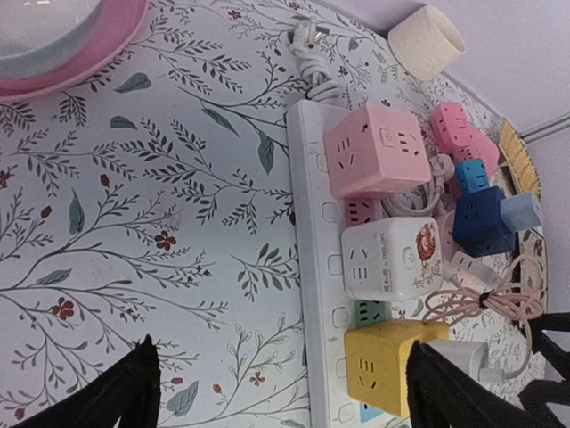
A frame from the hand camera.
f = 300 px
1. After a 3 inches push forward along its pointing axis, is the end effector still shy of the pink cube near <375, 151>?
yes
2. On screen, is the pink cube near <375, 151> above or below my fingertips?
above
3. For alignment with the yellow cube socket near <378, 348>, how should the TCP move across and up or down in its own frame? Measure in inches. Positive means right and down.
+2.6, +3.1
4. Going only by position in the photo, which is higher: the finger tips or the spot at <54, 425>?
the finger tips
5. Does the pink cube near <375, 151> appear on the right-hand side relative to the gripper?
yes
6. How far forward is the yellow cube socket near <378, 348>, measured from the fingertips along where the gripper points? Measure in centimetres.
6.7
